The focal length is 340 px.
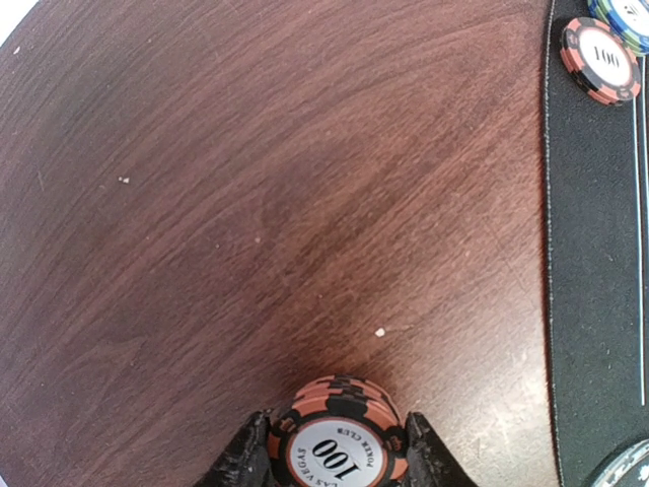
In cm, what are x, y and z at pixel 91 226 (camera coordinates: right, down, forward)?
(-9.9, -1.1, 11.6)

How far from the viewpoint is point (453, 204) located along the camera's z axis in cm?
10.5

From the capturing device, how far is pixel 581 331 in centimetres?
9.8

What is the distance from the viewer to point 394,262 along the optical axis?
0.348 ft

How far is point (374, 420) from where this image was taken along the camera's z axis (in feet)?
0.251

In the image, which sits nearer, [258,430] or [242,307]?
[258,430]

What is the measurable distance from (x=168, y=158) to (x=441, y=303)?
10.9cm

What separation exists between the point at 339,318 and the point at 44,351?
5.60 inches

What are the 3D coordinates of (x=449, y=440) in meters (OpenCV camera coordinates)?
(0.041, 0.066, 0.103)

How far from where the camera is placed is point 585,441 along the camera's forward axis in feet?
0.314

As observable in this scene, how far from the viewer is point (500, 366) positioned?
10.2cm

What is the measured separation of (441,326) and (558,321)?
0.141 ft

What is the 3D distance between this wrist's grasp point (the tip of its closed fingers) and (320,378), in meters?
0.018

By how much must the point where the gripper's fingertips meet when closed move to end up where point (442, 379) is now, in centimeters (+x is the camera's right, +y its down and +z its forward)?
(3.5, -1.1, 1.1)

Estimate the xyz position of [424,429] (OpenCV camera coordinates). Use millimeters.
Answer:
(23, 45, 78)

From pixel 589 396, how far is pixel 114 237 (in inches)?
7.59

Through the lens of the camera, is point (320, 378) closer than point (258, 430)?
No

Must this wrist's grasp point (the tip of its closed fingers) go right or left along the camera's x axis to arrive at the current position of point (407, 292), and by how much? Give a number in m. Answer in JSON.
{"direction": "right", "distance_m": 0.022}

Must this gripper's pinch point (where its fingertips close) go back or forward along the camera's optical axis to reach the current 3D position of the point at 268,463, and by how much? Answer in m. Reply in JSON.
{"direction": "back", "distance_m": 0.025}

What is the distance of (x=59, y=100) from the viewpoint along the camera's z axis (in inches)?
4.73

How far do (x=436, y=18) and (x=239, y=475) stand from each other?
15.7 centimetres

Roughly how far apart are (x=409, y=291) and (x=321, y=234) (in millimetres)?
33

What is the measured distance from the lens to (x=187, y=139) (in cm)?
11.3

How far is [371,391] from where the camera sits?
0.091 metres
